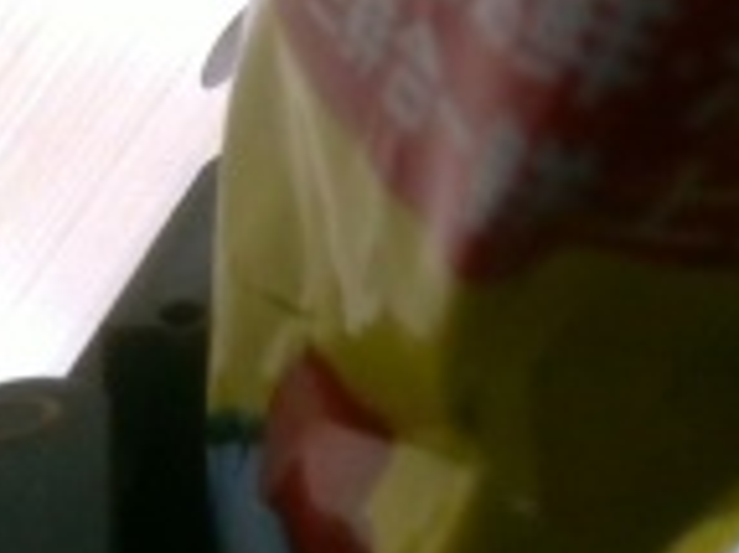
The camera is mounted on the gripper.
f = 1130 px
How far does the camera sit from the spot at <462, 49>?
I'd estimate 5.3 centimeters.

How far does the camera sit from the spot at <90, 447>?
I'd estimate 7.5 centimeters.

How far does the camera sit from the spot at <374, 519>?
I'd estimate 6.5 centimeters.

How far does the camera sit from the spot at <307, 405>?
I'd estimate 6.9 centimeters.

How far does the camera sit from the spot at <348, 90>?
I'd estimate 6.1 centimeters.

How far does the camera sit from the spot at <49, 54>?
I'd estimate 37.4 centimeters.

